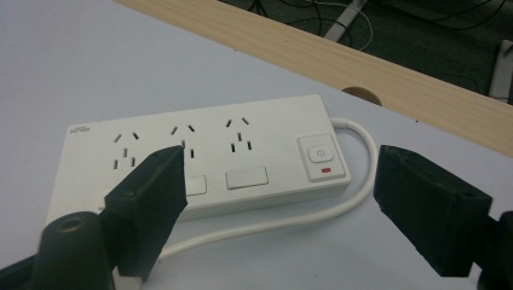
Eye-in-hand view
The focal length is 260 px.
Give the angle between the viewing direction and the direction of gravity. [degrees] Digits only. 31
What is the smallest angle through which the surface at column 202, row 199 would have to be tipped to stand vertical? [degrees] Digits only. 87
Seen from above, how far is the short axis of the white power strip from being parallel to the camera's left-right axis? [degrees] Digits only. 79
